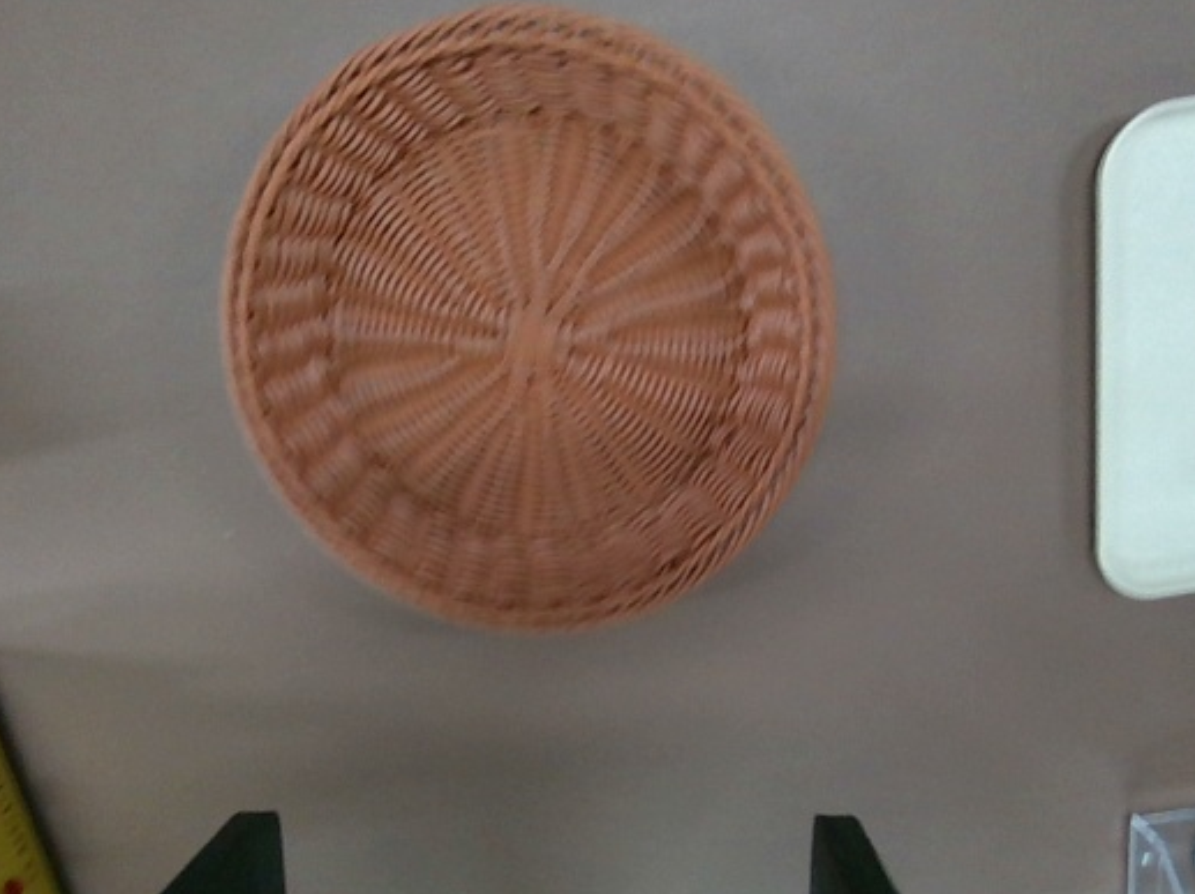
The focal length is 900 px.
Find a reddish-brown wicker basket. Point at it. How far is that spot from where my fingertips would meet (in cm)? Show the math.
Where the fingertips would meet: at (554, 828), depth ≈ 16.3 cm
Reddish-brown wicker basket: at (530, 308), depth ≈ 46.5 cm
Forward = object depth - fingertip depth = 46.5 - 16.3 = 30.2 cm
Right of the fingertips ≈ -3.5 cm
Down from the fingertips ≈ -17.3 cm
Total distance = √(forward² + right² + down²) = √(30.2² + (-3.5)² + (-17.3)²) = 35.0 cm
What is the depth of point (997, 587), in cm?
53.0
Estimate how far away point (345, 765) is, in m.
0.565
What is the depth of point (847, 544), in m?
0.521
